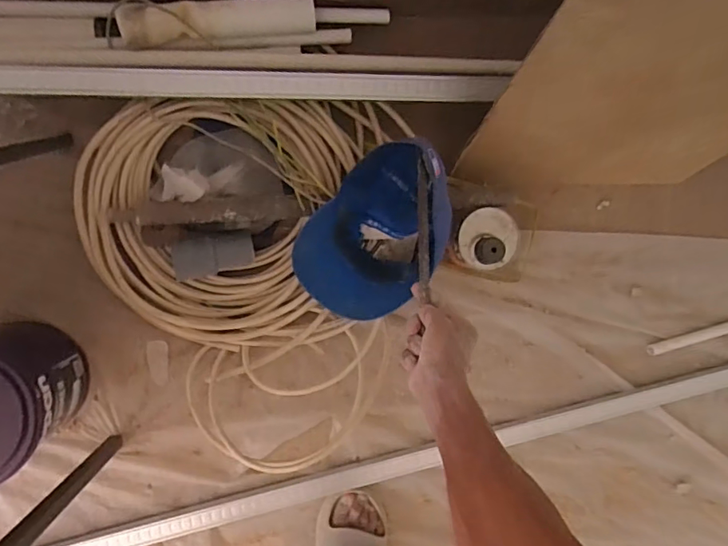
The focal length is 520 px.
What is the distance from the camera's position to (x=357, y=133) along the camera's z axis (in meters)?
0.843

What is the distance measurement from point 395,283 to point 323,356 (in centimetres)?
19.4

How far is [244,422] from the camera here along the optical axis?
865 mm

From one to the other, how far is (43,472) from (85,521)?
0.333 ft

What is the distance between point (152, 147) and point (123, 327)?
28.4cm

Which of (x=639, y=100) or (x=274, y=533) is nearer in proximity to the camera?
(x=639, y=100)

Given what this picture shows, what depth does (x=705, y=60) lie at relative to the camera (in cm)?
61.4

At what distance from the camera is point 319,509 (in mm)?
887

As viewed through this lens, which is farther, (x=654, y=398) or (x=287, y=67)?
(x=654, y=398)

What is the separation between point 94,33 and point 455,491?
2.456 feet

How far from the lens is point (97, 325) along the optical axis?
0.821 m

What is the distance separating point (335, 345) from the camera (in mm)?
869

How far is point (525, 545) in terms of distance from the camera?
33.3 centimetres

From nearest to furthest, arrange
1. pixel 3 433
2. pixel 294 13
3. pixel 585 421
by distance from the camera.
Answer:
pixel 3 433 < pixel 294 13 < pixel 585 421

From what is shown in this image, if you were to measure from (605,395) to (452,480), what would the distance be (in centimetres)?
63.9

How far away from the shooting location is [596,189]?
36.33 inches

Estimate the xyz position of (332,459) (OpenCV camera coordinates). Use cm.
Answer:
(-5.3, 31.3, 88.1)

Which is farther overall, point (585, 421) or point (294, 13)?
point (585, 421)

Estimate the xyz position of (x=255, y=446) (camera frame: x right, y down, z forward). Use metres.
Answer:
(-0.178, 0.286, 0.865)

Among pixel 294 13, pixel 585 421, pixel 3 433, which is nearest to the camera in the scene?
pixel 3 433

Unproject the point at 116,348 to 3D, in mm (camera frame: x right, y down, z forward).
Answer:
(-389, 119, 825)

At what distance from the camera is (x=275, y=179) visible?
76.7 cm

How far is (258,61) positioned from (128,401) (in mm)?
562
